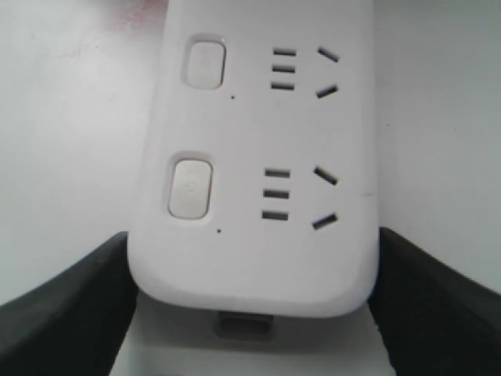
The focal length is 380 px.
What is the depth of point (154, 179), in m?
0.100
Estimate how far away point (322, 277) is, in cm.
9.4
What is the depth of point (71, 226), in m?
0.132
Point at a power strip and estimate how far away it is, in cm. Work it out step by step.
Position in the image: (258, 251)
Edges: (144, 159), (376, 159)
Apparent size = 376 − 144 = 232 px
Actual size ≈ 6.3 cm
Distance = focal length × actual size ÷ apparent size = 380 × 6.3 ÷ 232 = 10.3 cm
